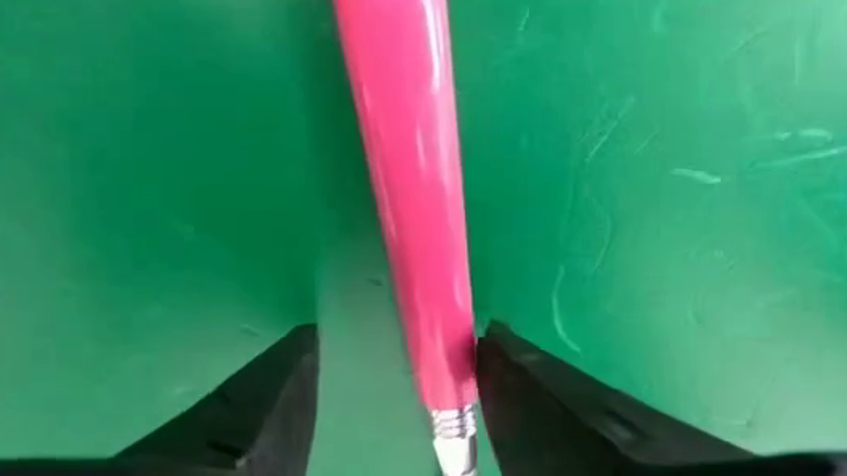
how much do we translate the arm in the plane at right angles to the fingers to target the fork at 403,219
3 millimetres to the left and 31 millimetres up
Where along the depth axis is the fork at 403,219, counting from the camera?
89 millimetres
